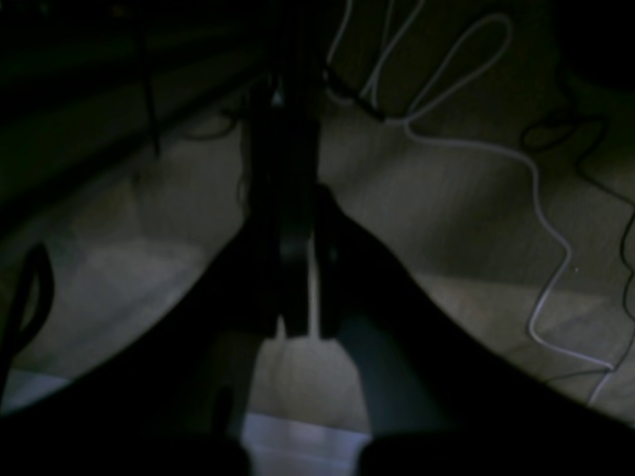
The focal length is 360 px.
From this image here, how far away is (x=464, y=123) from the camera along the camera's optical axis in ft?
1.908

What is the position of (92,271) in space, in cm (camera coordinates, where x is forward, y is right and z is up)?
(88.4, -56.1, -8.3)

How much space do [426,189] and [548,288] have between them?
1.105ft

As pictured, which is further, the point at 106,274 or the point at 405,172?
the point at 106,274

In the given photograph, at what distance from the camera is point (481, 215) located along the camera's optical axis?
0.664 m

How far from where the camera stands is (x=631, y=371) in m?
0.820

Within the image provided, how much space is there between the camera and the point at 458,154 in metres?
0.609

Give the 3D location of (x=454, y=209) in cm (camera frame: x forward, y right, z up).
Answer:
(66.7, 24.9, 5.1)

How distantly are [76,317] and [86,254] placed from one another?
252mm

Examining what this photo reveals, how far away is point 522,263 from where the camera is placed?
71.2cm

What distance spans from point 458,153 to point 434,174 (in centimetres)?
5.1

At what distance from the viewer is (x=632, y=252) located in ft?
2.197

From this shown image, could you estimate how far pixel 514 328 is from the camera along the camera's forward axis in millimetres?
797

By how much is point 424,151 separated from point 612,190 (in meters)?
0.319

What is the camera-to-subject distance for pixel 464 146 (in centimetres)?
60.2

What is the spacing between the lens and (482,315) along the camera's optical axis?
0.790 metres

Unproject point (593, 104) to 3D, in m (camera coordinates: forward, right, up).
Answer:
(0.546, 0.410, 0.198)

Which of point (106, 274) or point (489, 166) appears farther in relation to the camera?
point (106, 274)

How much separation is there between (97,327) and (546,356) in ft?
3.769

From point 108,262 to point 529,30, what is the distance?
0.941 meters
